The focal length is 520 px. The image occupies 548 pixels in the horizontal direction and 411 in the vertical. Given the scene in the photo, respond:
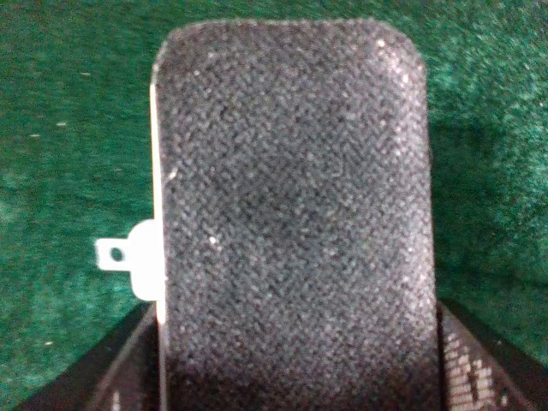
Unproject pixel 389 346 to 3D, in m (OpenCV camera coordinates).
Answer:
(0.020, 0.025, 0.094)

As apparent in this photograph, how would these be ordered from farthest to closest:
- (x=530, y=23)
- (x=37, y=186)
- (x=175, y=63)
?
(x=37, y=186) → (x=530, y=23) → (x=175, y=63)

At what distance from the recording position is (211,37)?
0.299ft

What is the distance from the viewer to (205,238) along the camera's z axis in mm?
92

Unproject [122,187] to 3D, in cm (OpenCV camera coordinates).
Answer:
(-7.2, -0.8, 24.3)

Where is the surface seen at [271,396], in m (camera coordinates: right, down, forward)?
(-0.001, 0.034, 0.093)

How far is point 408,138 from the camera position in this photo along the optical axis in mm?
93

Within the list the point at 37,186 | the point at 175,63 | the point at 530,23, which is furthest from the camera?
the point at 37,186

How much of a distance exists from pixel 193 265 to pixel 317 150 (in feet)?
0.098

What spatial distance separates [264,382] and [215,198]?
34mm

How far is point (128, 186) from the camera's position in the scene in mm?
243

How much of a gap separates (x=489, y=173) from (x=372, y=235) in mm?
165

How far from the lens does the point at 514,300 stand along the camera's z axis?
252 mm

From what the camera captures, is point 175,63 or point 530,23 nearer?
point 175,63

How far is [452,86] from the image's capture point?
0.229 m

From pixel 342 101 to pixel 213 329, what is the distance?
46mm

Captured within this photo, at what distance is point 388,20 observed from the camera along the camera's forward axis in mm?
223

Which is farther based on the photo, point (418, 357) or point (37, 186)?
point (37, 186)

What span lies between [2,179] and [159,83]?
0.609 feet

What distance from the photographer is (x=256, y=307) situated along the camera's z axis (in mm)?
93

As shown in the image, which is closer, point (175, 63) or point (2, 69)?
point (175, 63)

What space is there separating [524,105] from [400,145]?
16.5cm

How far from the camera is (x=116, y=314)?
258mm
